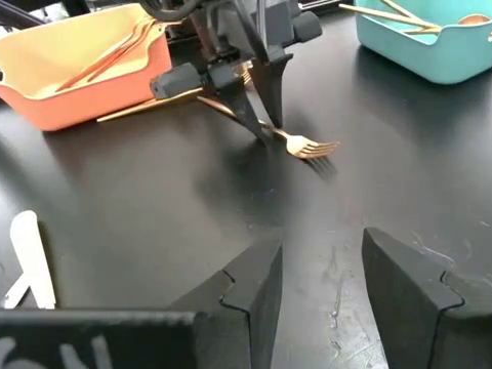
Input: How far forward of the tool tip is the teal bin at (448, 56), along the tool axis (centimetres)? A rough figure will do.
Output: 31cm
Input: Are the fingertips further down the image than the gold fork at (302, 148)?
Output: Yes
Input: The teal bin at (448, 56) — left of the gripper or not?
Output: No
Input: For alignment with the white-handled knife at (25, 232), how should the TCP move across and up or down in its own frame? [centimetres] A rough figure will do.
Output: Left 25cm / down 9cm
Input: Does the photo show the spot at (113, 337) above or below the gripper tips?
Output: Below
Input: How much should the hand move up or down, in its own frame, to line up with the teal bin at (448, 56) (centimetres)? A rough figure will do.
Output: Up 6cm
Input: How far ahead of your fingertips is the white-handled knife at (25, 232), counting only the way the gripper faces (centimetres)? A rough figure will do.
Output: 16cm
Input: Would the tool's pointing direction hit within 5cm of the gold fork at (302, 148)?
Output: Yes
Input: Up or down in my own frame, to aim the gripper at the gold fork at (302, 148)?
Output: Down
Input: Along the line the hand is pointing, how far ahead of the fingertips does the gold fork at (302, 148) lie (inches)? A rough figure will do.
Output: 10in
